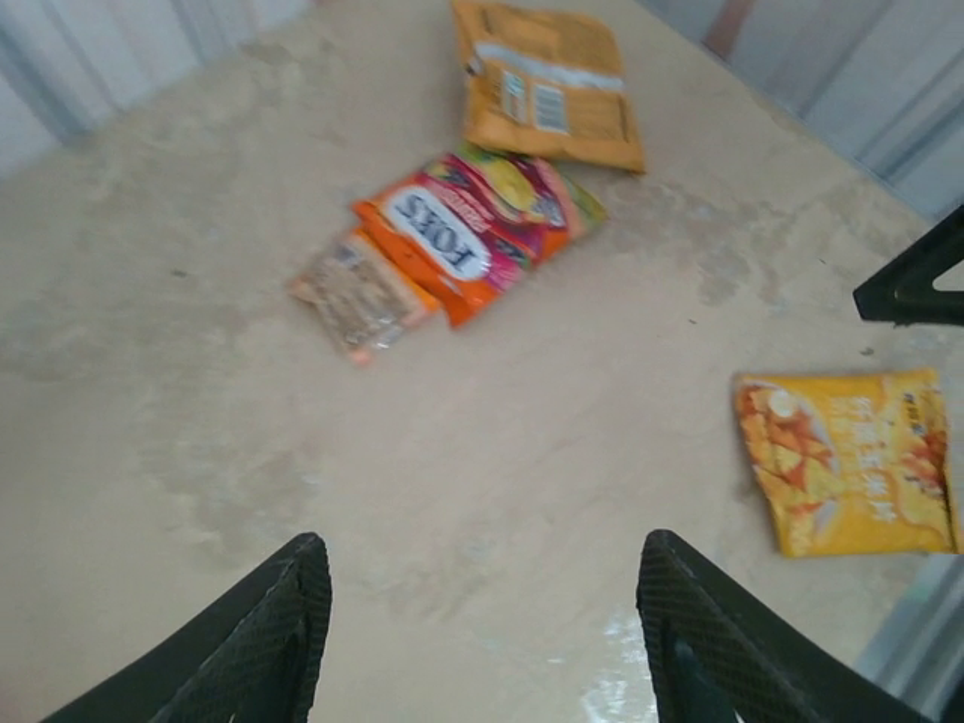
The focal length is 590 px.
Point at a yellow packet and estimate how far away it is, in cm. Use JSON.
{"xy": [848, 451], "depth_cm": 42.3}
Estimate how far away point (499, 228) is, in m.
0.455
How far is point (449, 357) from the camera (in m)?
0.444
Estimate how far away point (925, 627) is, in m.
0.401
